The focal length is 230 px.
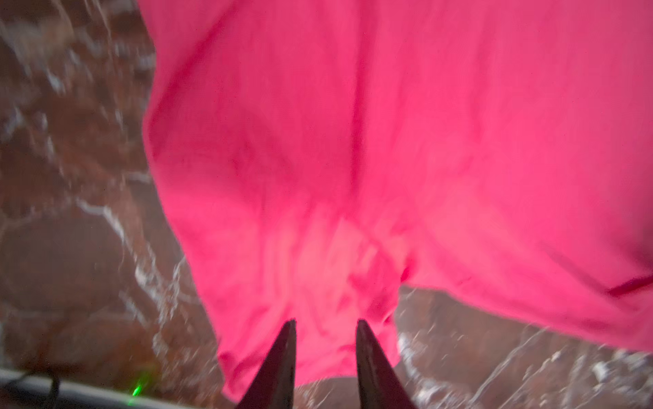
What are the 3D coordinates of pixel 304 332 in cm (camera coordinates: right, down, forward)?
(-1.9, 10.1, 19.5)

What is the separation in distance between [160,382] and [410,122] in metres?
0.277

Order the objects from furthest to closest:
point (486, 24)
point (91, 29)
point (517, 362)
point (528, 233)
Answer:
point (517, 362) → point (528, 233) → point (486, 24) → point (91, 29)

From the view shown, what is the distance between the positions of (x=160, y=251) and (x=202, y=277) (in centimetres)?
3.4

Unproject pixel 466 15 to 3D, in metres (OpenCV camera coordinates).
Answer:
(0.104, -0.131, 0.171)

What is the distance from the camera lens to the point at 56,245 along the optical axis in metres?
0.155

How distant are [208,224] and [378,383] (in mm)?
149

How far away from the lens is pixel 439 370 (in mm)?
226

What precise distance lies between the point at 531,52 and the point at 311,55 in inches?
6.97

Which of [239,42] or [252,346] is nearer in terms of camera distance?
[239,42]

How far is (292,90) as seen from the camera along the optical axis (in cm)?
16.1

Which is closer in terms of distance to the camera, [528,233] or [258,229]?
[258,229]

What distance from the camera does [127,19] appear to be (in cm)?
14.0

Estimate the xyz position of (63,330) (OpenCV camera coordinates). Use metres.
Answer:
(-0.192, 0.085, 0.166)

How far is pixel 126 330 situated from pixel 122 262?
51mm

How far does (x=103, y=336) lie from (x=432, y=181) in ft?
0.912

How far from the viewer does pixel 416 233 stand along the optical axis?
196mm

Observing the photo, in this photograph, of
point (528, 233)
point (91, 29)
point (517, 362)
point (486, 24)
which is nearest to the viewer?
point (91, 29)

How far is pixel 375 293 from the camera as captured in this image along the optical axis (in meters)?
0.197

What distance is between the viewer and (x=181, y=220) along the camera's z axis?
0.540ft

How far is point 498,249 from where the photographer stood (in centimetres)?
21.3

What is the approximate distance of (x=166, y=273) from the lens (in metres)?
0.170

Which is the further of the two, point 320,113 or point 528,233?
point 528,233
